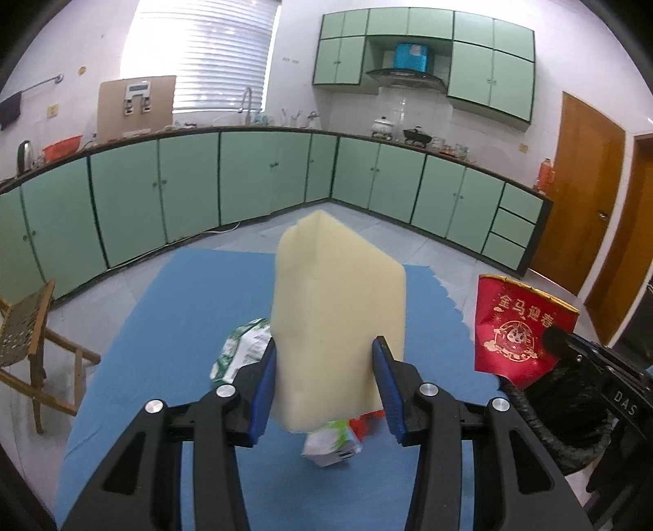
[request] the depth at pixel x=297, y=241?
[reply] 0.3 feet or so.
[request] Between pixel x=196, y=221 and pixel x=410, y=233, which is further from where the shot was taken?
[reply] It's pixel x=410, y=233.
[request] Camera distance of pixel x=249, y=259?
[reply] About 1.5 feet.
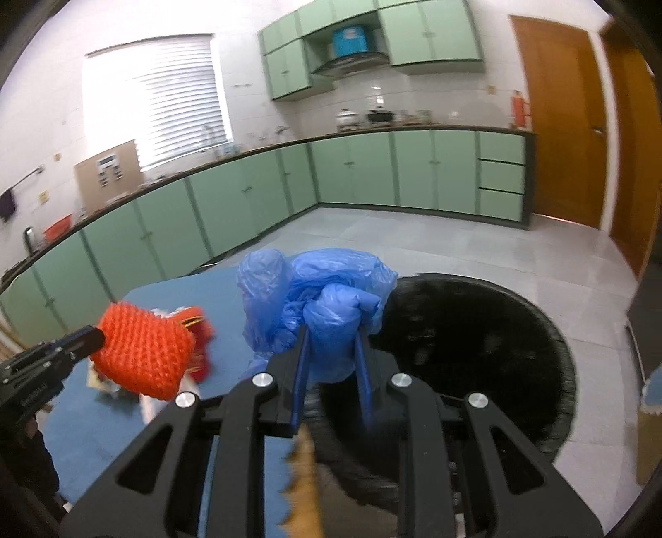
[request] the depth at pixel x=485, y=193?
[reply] 5.3 feet or so.
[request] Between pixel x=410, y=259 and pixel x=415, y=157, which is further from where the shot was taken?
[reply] It's pixel x=415, y=157.
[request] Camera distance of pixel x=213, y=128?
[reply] About 6.4 feet.
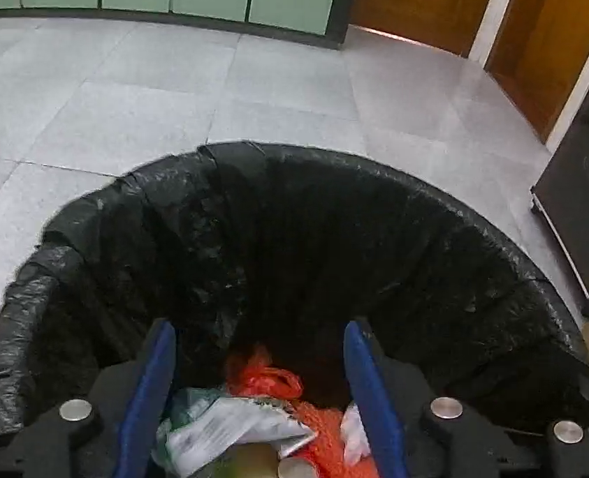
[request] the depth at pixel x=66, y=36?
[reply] 4.9 feet or so.
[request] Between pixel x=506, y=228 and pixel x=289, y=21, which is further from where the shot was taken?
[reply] It's pixel x=289, y=21.
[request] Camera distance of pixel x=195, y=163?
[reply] About 0.8 feet.
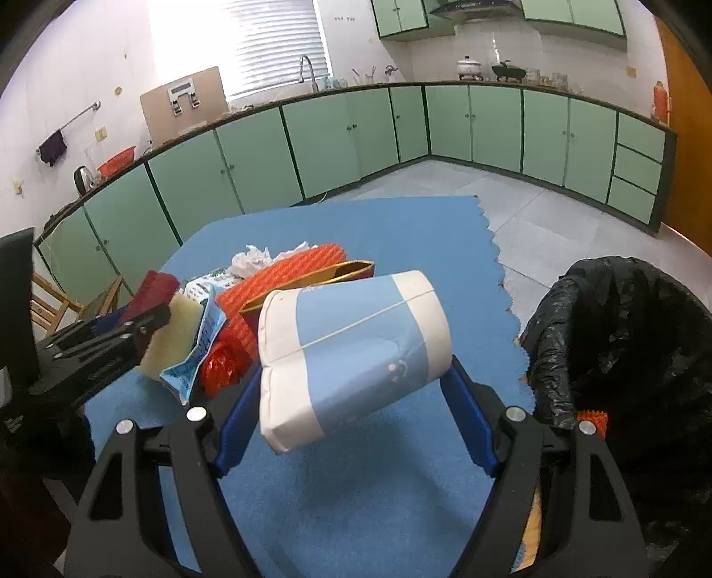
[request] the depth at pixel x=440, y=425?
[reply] 0.5 feet or so.
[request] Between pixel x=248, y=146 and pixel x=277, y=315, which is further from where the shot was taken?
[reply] It's pixel x=248, y=146.
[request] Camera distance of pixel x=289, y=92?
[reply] About 5.3 feet.
